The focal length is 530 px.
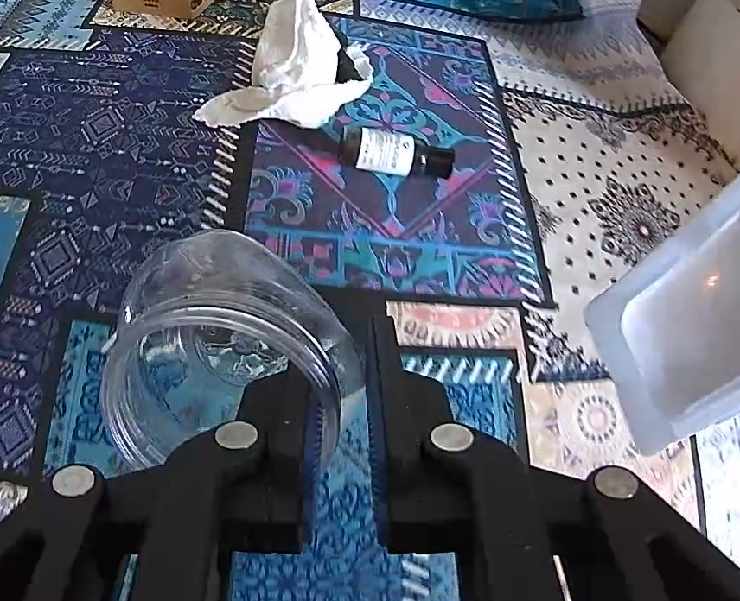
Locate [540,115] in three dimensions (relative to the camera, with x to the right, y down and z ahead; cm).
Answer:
(14.8, -15.4, 41.9)

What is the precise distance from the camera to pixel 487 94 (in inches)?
16.32

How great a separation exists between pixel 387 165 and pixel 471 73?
0.162m

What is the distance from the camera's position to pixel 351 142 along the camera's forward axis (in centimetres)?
32.2

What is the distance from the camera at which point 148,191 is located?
0.301 m

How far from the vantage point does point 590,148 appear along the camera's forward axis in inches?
16.32

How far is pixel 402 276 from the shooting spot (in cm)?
31.6

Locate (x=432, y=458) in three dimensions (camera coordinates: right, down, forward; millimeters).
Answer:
(9, 24, 76)

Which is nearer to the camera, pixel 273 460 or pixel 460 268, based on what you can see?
pixel 273 460

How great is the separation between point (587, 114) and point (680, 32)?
15.0 centimetres

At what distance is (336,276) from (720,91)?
1.234ft

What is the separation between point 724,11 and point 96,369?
545 mm

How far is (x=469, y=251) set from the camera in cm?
33.5

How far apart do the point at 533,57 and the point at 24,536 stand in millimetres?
527

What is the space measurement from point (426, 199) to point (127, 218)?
0.192 m

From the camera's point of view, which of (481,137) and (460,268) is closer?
(460,268)

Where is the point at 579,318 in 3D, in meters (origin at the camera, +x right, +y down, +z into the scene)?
(0.136, 0.015, 0.330)

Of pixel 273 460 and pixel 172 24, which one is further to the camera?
pixel 172 24

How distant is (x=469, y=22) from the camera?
0.465 meters

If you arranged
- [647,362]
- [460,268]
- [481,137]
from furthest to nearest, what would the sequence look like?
1. [481,137]
2. [460,268]
3. [647,362]

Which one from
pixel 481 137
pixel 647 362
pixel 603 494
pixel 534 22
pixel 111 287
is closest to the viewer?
pixel 603 494

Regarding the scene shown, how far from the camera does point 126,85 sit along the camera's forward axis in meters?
0.334

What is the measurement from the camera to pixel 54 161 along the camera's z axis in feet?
0.960
